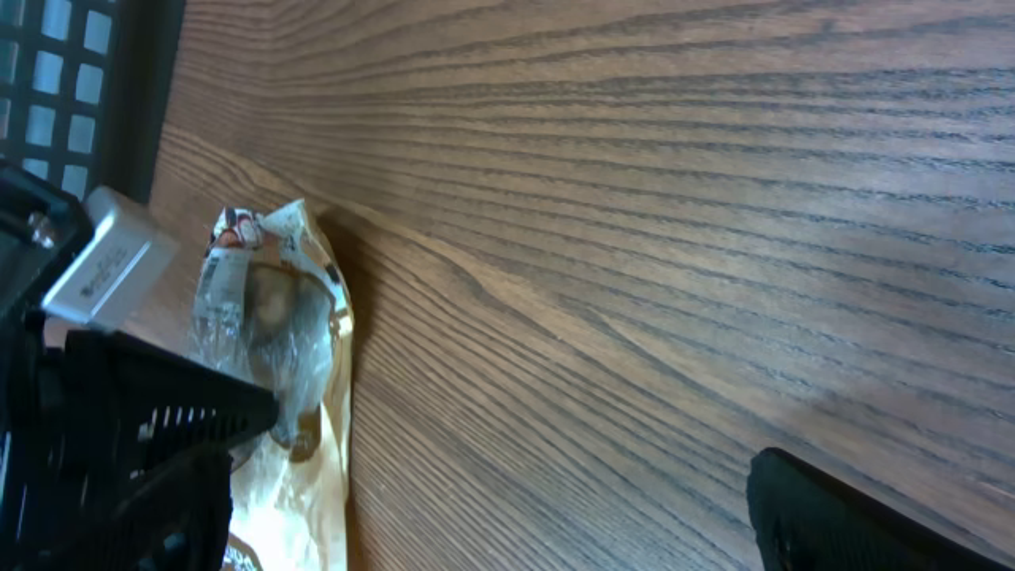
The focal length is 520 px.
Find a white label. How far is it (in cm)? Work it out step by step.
Pixel: (224, 275)
Edges: (217, 320), (226, 249)
Size in pixels = sqrt((226 - 217)^2 + (320 - 249)^2) = 72 px
True size: about 3.7 cm
Depth = focal length * true size / size in pixels = 520 * 3.7 / 72 = 26.7 cm
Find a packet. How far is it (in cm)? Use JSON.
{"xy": [270, 335], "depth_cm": 25.3}
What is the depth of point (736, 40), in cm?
15.6
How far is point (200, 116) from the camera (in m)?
0.374
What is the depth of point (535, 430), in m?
0.192
